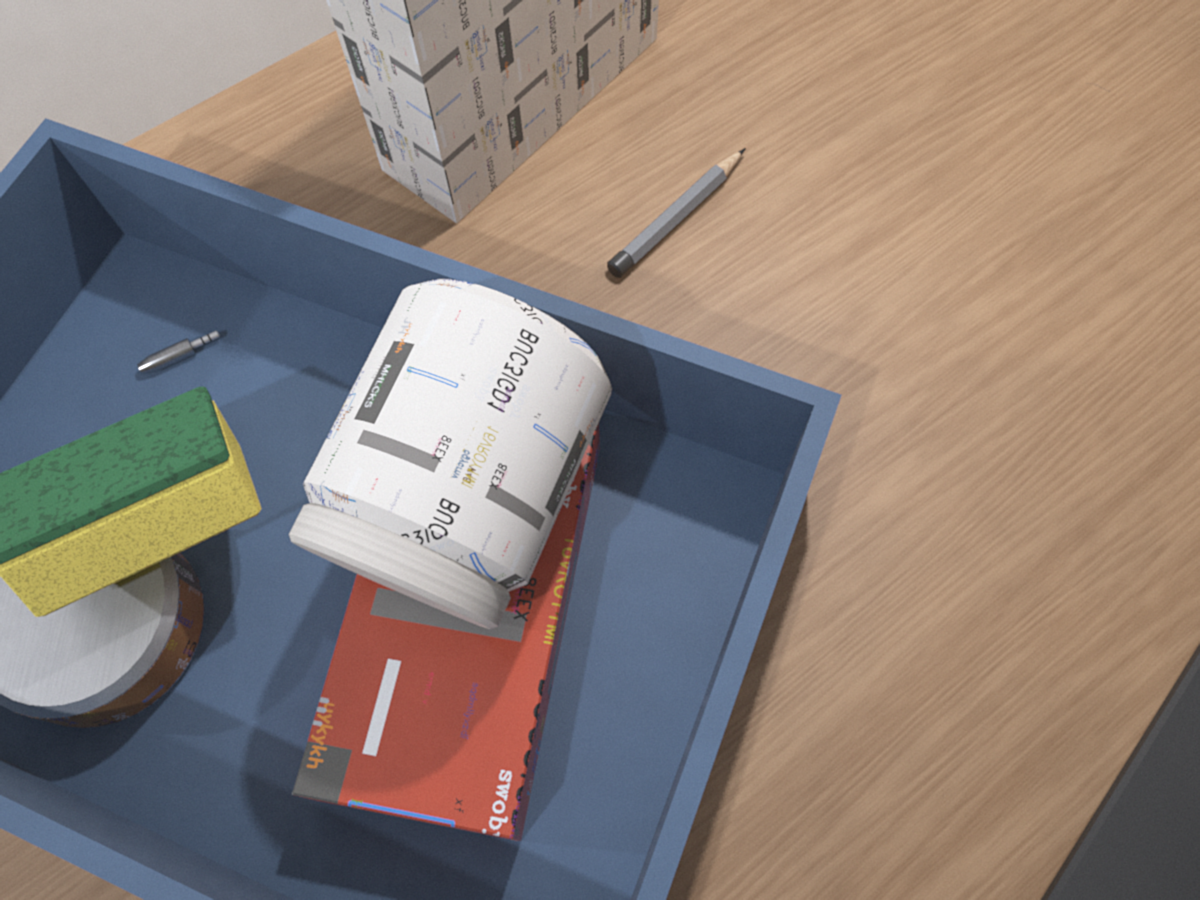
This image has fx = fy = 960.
Which is further into the scene, the can near (101, 647) or the jar near (454, 449)?
1) the jar
2) the can
2
depth from camera for the pencil near (671, 216)
1) 0.324 meters
2) 0.213 meters
3) 0.494 meters
3
How much farther from the viewer is the plug near (173, 353) than the surface at (1175, 868)?
1) 0.140 meters
2) 0.096 meters
2
Work out which of the surface at (364, 383) and the surface at (84, 298) is closer to the camera.
1) the surface at (84, 298)
2) the surface at (364, 383)
2
Which sits in front relative to the camera, the surface at (267, 500) or the surface at (336, 742)?
1) the surface at (336, 742)
2) the surface at (267, 500)
1
